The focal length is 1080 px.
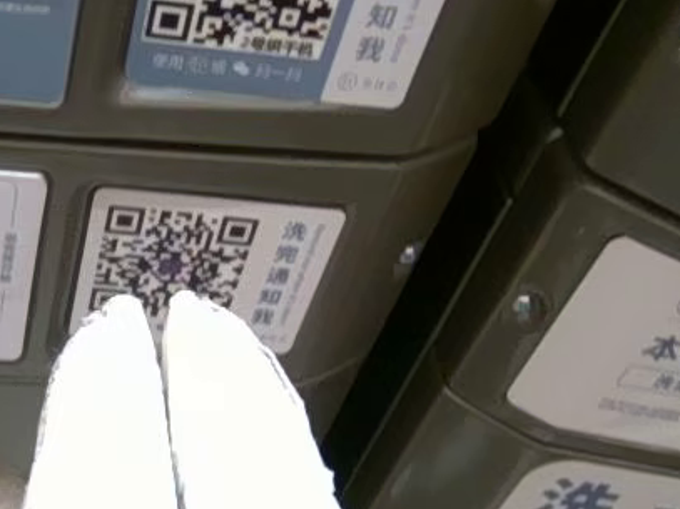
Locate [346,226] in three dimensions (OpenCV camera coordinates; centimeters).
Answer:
(0.0, -1.1, 45.8)

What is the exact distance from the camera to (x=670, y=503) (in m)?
0.58

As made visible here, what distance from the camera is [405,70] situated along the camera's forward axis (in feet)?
1.33

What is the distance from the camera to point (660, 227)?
1.528ft

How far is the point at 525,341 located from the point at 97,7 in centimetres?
25.4

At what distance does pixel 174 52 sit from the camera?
0.38m

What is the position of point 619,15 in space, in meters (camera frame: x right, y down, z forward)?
(0.096, -0.085, 0.446)

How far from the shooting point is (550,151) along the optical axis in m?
0.48

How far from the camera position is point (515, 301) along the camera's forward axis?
0.51 meters

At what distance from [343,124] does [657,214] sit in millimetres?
132

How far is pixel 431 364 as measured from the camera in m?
0.56

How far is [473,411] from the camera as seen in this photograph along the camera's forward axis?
549 millimetres

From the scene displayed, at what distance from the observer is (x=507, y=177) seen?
501 mm

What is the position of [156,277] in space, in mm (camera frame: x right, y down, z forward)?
(-77, 9, 454)

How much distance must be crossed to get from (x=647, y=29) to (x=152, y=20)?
180 mm
